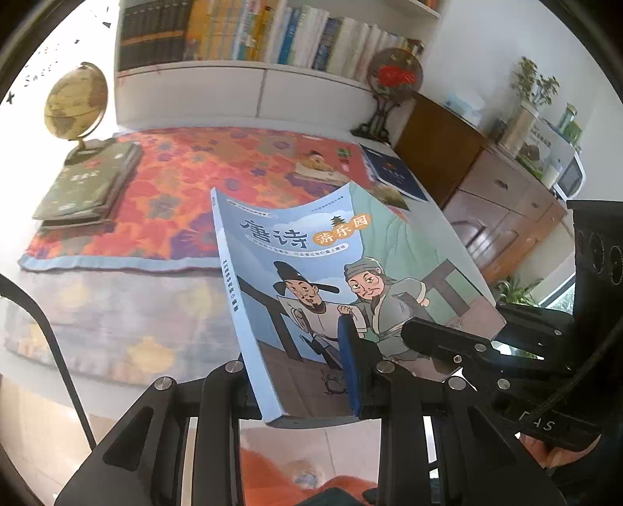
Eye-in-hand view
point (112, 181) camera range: 11 inches.
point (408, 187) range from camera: 22 inches.
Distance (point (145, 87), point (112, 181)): 18 inches.
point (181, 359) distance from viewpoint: 8 inches.
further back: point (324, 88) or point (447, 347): Point (324, 88).
